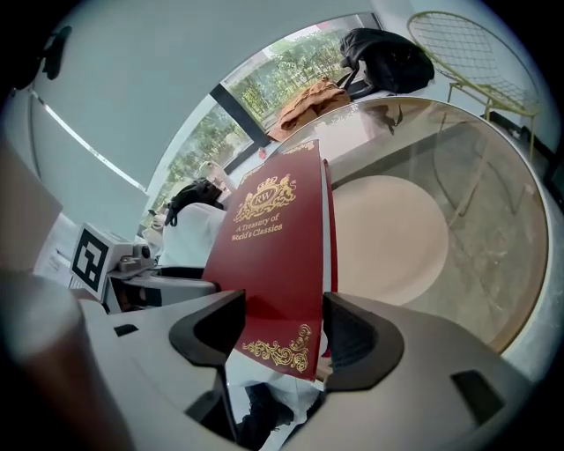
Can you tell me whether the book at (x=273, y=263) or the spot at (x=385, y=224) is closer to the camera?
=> The book at (x=273, y=263), I think.
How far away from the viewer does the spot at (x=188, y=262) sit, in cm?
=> It's 60.5 cm away.
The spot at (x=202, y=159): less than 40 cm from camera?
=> no
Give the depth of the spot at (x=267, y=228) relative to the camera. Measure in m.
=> It's about 0.120 m away.
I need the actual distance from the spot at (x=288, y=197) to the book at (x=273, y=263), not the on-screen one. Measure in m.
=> I get 0.062 m.
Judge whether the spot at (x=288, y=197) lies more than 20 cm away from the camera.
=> no
